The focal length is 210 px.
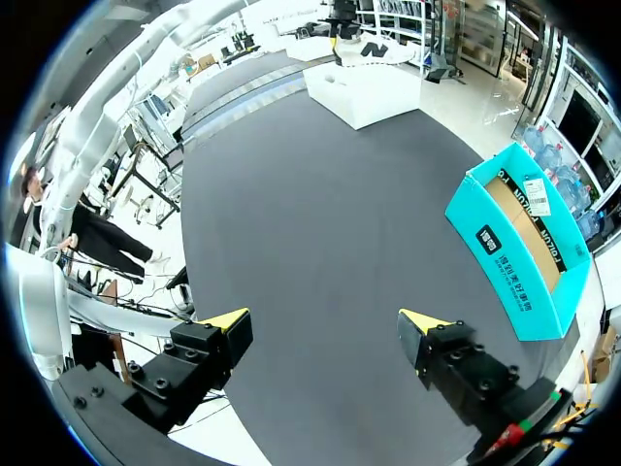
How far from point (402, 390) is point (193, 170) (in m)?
1.011

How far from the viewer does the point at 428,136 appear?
55.2 cm

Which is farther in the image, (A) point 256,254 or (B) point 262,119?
(B) point 262,119

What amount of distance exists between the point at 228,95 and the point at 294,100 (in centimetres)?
66.9

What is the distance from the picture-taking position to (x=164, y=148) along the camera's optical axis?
1.523 m

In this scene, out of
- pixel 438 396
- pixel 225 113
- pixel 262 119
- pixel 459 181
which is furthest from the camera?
pixel 225 113

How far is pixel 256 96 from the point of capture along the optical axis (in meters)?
1.011

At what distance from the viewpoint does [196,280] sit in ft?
1.588

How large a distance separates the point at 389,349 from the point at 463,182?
364 millimetres

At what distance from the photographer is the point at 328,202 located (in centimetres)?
50.6

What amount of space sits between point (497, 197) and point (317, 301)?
567 mm

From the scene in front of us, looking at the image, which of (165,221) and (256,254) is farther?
(165,221)

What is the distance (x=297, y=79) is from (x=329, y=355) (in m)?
1.450

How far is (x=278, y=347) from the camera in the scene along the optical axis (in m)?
0.385

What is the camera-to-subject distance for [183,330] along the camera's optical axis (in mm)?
67

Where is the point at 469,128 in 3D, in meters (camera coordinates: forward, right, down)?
(1.586, 1.593, -1.217)

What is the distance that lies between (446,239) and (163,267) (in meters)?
2.146

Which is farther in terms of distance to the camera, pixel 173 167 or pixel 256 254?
pixel 173 167

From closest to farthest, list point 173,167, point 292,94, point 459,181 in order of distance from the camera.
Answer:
point 459,181, point 292,94, point 173,167

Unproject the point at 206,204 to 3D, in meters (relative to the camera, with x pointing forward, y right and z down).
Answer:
(0.592, -0.397, -0.115)

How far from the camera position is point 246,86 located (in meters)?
1.016

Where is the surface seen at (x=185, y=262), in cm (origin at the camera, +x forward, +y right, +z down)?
(51.6, -42.6, 7.3)

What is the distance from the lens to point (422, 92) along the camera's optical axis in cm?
194.3
